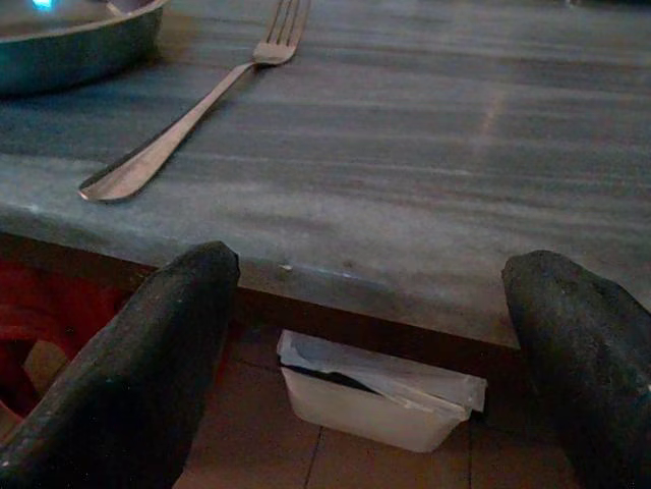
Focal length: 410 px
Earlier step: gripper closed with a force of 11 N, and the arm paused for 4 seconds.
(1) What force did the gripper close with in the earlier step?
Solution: The gripper closed with a force of 11 N.
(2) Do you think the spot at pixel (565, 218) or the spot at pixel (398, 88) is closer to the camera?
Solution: The spot at pixel (565, 218)
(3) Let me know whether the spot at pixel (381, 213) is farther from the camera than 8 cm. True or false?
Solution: True
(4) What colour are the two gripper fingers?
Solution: Black or very dark grey.
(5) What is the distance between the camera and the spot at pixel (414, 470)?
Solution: About 74.9 cm
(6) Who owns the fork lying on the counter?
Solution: The photo can't tell me who owns the fork.
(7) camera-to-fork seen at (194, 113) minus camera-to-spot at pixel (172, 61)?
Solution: About -4.6 cm
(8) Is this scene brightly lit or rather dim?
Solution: It's rather dim, and the picture looks a bit grainy and soft.
